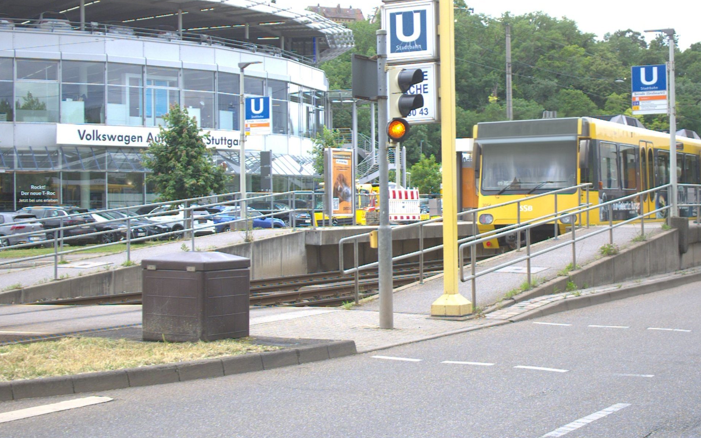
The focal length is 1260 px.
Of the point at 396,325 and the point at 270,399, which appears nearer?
the point at 270,399

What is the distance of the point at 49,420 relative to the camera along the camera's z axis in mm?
8261

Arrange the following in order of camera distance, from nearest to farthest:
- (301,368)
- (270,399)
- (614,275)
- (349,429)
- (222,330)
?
(349,429) < (270,399) < (301,368) < (222,330) < (614,275)

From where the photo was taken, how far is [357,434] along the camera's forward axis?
7.95 meters

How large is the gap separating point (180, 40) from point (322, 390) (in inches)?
2319

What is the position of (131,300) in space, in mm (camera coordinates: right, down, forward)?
(-3395, 1250, 19562)

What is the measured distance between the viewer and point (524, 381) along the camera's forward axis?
1050 cm

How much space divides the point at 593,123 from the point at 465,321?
14.3 meters

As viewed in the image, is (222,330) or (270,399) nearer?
(270,399)

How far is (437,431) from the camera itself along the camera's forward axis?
8.18 m

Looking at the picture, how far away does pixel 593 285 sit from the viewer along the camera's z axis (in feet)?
65.1

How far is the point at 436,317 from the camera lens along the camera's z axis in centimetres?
1580

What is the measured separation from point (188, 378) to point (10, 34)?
55.1 meters

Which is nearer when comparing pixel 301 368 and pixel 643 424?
pixel 643 424

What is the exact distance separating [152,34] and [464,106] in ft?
174

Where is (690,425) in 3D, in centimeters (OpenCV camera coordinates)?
(231, 140, 861)

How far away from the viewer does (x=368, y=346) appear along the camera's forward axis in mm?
12691

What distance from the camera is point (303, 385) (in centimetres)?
1009

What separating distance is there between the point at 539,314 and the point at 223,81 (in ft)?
205

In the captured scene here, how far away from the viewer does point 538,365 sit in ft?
37.7

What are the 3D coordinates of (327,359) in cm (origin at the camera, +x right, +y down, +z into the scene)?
(-21, 126, 1147)

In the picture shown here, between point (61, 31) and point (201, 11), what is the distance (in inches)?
510

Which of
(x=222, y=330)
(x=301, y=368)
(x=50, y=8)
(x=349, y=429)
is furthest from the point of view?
(x=50, y=8)
